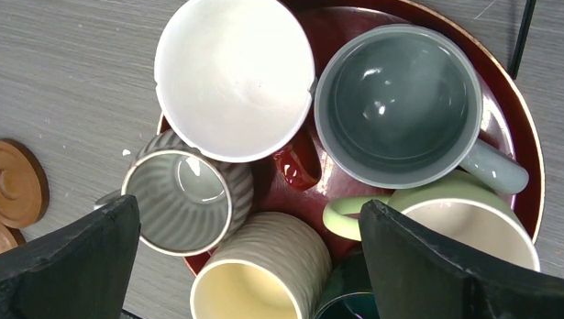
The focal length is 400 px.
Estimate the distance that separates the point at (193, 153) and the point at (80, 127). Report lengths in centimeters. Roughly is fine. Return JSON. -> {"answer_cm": 20}
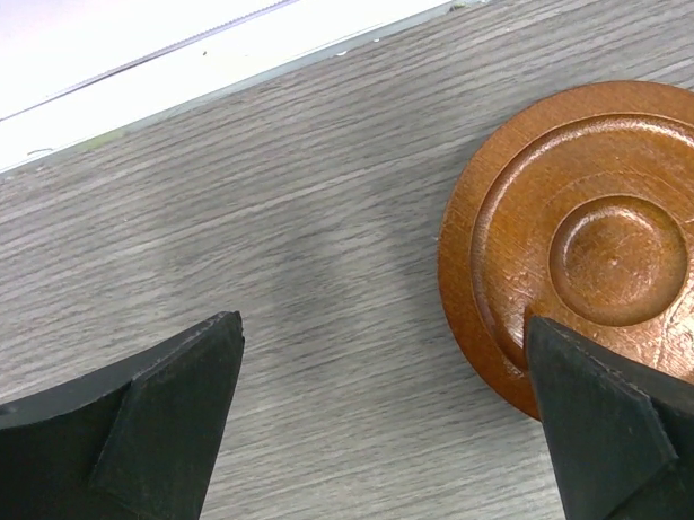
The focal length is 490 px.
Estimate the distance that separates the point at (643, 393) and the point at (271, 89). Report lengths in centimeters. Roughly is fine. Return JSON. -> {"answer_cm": 15}
